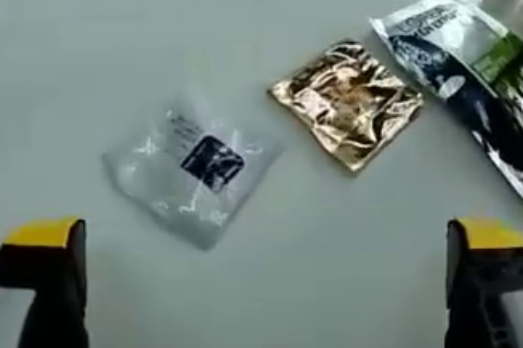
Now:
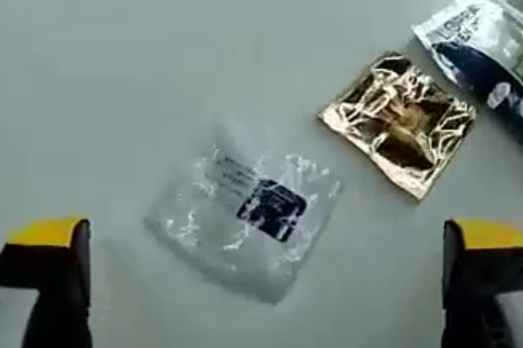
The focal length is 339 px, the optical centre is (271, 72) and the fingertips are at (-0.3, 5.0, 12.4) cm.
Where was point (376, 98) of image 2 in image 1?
[325, 78]
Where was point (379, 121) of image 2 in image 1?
[325, 98]
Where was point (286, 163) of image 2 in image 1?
[232, 126]
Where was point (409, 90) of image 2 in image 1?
[359, 74]
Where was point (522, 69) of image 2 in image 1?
[481, 66]
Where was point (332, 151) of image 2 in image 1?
[276, 120]
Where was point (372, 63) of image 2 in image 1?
[328, 48]
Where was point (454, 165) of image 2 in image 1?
[397, 145]
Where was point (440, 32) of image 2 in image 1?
[399, 27]
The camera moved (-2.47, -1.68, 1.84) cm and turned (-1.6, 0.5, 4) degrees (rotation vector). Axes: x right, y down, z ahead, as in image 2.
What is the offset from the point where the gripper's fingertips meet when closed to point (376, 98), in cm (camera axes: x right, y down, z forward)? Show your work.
Match in image 1: (325, 78)
Lens distortion: small
Corrected for the turn = (325, 78) rotated by (1.6, -0.5, -4) degrees = (322, 65)
Parallax in x = 322 - 376 = -54 px
Pixels from centre = 322 - 271 = 51 px
Depth = (focal length · move right - pixels from centre · move ahead) / parallax = (339 · (-2.47) - 51 · 1.84) / (-54) = (-837.33 - 93.84) / (-54) = -931.17 / (-54) = 17.2 cm
Right of the camera ≈ 5.5 cm
Down from the camera ≈ 1.4 cm
Offset = (right, down, depth) - fingertips = (5.5, 1.4, 17.2) - (-0.3, 5.0, 12.4) = (5.8, -3.6, 4.8) cm
Is that point where the fingertips would close? no
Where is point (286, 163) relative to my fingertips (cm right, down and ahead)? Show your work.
Match in image 1: (232, 126)
Lens distortion: small
Corrected for the turn = (232, 126) rotated by (1.6, -0.5, -4) degrees = (233, 119)
Parallax in x = 233 - 286 = -53 px
Pixels from centre = 233 - 271 = -38 px
Depth = (focal length · move right - pixels from centre · move ahead) / parallax = (339 · (-2.47) - (-38) · 1.84) / (-53) = (-837.33 - (-69.92)) / (-53) = -767.41 / (-53) = 14.5 cm
Right of the camera = (x - centre x) · depth / focal length = (286 - 271) · 14.5 / 339 = 0.6 cm
Down from the camera = (y - centre y) · depth / focal length = (163 - 72) · 14.5 / 339 = 3.9 cm
Offset = (right, down, depth) - fingertips = (0.6, 3.9, 14.5) - (-0.3, 5.0, 12.4) = (0.9, -1.1, 2.1) cm
Is that point where the fingertips would close? no
